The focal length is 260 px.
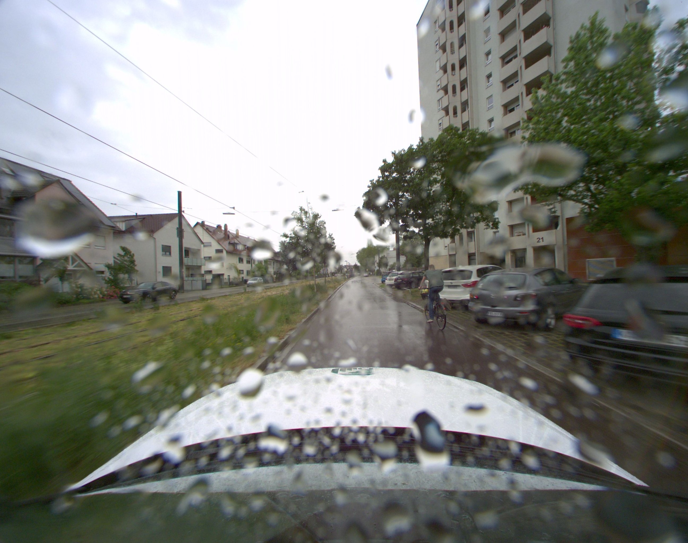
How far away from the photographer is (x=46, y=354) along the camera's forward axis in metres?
5.79

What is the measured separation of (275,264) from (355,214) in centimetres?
6522

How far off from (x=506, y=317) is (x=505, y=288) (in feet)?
2.20

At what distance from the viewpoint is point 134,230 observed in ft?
108

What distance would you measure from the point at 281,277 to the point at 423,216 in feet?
185

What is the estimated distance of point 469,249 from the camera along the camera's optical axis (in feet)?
102

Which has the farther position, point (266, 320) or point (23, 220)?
point (23, 220)

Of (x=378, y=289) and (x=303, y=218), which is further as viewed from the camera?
(x=378, y=289)

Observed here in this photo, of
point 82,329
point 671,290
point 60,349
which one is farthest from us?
point 82,329

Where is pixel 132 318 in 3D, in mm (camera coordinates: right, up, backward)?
(-9049, -2005, -10762)

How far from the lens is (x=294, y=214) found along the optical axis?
1758cm

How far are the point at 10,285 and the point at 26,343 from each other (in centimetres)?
1543

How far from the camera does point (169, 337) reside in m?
5.53

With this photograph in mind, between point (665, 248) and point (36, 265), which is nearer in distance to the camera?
point (665, 248)

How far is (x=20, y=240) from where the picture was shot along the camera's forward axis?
18.5 metres

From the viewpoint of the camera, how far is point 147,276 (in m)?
32.1

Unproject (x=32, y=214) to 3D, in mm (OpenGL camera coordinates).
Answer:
(-23650, 4102, -19268)

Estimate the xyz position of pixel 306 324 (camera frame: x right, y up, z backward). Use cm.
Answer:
(-123, -157, -752)

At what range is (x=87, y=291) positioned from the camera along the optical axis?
19.3 metres

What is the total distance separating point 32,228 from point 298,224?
20.8m

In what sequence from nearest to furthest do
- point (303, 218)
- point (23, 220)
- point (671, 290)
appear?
point (671, 290) < point (303, 218) < point (23, 220)

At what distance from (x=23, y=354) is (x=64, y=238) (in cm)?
2292

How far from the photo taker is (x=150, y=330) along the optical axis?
25.8ft
